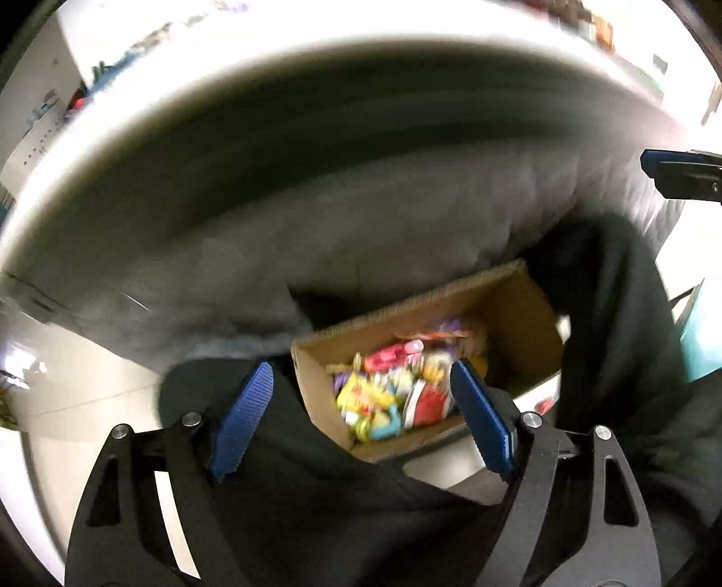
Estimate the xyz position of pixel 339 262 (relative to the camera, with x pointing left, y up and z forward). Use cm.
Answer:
(1.8, 2.4, 20.9)

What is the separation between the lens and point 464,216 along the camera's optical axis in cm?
20.4

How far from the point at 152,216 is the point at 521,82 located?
7.04 inches

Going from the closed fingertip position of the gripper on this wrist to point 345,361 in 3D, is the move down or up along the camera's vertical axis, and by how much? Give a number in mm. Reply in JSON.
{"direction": "down", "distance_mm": 102}

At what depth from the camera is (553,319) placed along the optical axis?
1.100 ft

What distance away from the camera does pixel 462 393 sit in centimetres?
10.1

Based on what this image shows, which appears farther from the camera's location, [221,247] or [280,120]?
[221,247]

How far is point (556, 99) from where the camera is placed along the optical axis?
0.097 m

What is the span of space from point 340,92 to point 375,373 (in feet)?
1.742

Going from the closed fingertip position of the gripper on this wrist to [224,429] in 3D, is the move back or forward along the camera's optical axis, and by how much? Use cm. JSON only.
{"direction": "back", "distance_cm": 6.3}

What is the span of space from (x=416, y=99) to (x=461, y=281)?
328 mm

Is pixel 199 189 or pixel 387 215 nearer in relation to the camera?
pixel 199 189

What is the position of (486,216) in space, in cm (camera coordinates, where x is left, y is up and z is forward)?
(-10.6, 6.6, 21.6)

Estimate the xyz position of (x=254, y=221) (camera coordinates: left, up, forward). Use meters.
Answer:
(0.055, 0.036, 0.130)

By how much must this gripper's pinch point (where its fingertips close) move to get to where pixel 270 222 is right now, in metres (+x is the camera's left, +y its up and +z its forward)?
(0.047, 0.072, 0.005)

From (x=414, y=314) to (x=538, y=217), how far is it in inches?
9.64

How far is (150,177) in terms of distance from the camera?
0.245 feet

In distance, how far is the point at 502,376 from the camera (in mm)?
512

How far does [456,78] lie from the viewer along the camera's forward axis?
82 millimetres

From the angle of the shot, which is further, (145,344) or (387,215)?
(145,344)

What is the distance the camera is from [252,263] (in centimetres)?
16.3

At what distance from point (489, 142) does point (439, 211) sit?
6.7 cm

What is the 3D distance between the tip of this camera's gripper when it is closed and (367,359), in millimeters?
435

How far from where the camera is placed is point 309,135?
0.304ft

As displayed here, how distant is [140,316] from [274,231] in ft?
0.434

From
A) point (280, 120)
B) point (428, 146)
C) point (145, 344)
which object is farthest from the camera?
point (145, 344)

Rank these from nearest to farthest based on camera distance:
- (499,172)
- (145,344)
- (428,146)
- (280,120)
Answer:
(280,120)
(428,146)
(499,172)
(145,344)
